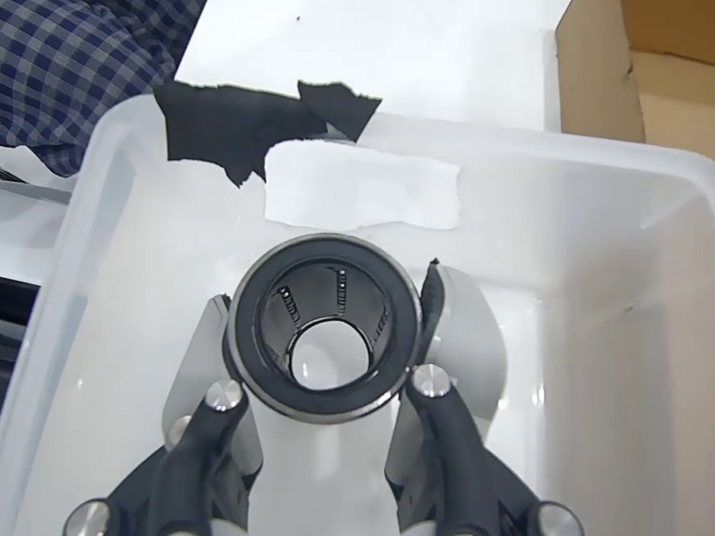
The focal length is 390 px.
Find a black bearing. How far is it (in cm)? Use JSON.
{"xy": [321, 405], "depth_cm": 9.9}
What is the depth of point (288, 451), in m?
0.180
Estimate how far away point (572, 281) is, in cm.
17.4
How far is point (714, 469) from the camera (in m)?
0.096
